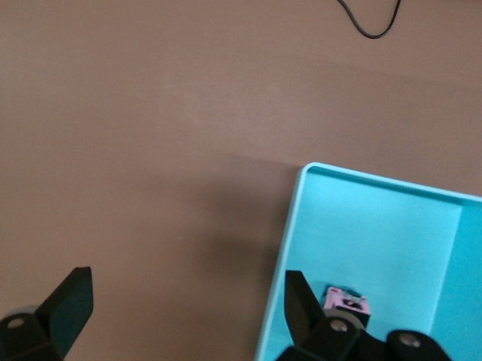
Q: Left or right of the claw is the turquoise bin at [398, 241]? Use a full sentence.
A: To reach the turquoise bin at [398, 241], the hand has to go right.
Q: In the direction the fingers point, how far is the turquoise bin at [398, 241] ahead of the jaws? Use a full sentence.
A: The approach depth from the fingertips to the turquoise bin at [398, 241] is about 26.7 cm.
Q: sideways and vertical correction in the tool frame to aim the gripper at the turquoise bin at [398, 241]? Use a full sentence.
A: To center the turquoise bin at [398, 241] on the tool axis, the gripper moves 26.5 cm right and 8.5 cm down.
